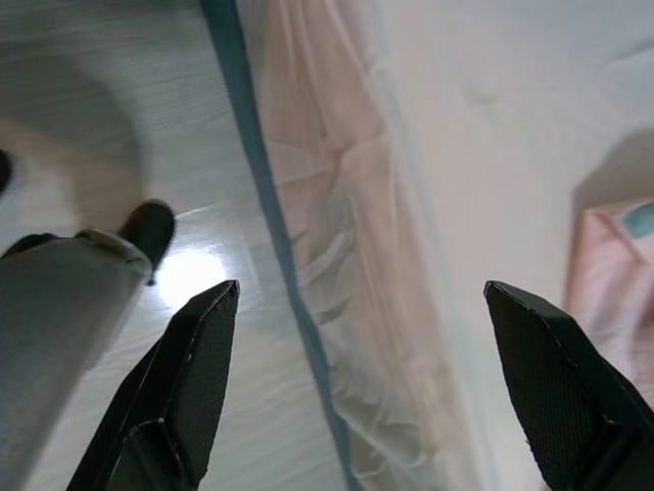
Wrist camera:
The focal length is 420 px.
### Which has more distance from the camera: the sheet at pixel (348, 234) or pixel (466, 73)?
the sheet at pixel (348, 234)

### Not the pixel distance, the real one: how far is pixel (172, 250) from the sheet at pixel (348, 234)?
roughly 16.3 inches

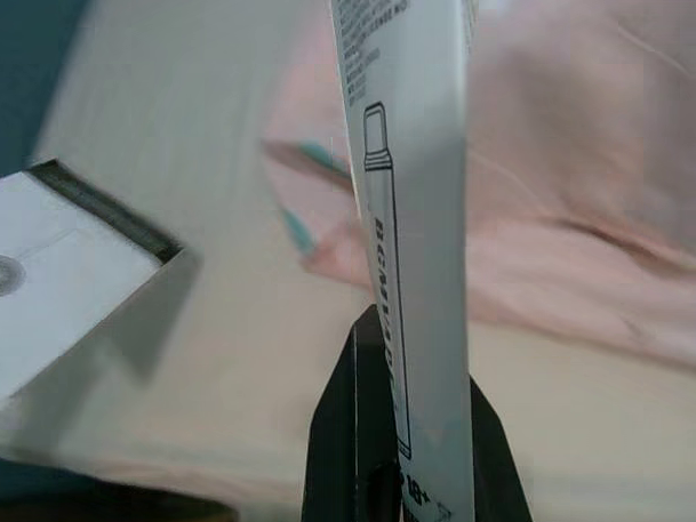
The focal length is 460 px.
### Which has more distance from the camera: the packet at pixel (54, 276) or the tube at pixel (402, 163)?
the packet

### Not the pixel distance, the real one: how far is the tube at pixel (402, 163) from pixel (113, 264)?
roughly 10.0 inches

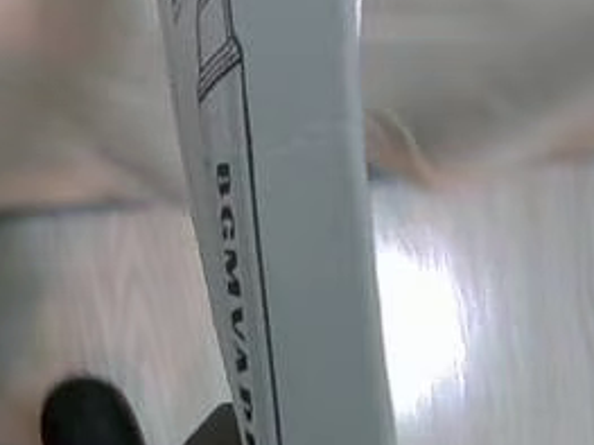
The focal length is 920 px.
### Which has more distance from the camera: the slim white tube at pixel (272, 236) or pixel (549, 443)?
pixel (549, 443)

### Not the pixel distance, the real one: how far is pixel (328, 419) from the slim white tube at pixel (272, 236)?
roughly 0.5 inches

